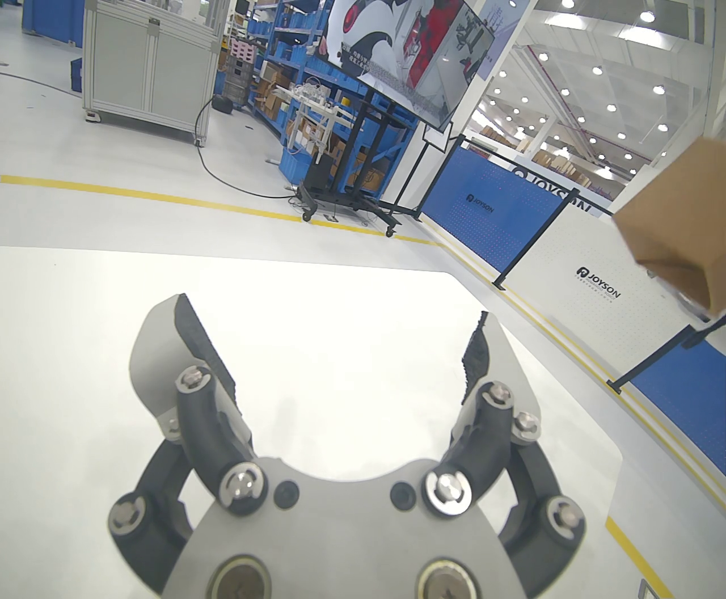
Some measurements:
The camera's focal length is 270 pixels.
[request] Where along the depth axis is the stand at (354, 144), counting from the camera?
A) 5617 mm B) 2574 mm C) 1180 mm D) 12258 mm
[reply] B
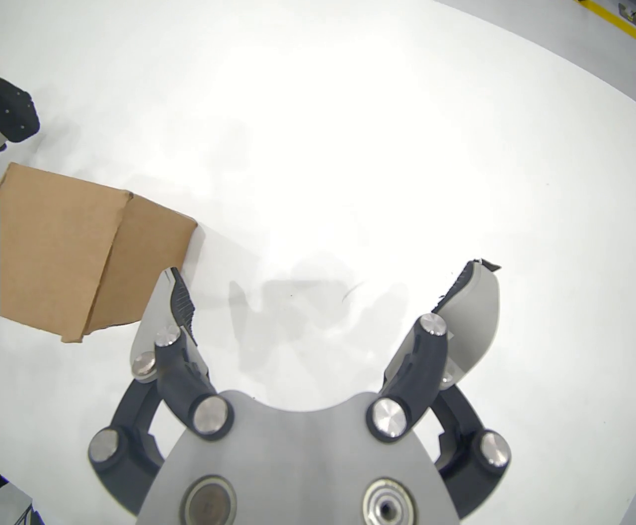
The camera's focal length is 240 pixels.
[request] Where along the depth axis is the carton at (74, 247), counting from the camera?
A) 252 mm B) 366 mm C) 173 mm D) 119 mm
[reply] D
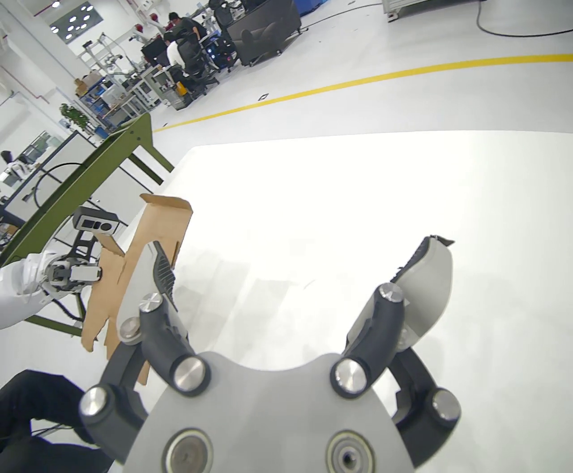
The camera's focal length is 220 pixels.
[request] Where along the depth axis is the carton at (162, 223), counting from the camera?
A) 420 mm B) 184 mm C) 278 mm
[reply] C
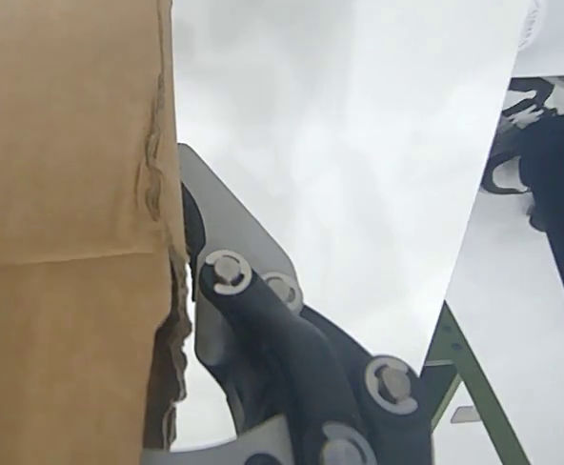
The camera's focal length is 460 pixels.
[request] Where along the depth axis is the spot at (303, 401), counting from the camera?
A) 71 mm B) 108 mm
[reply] A
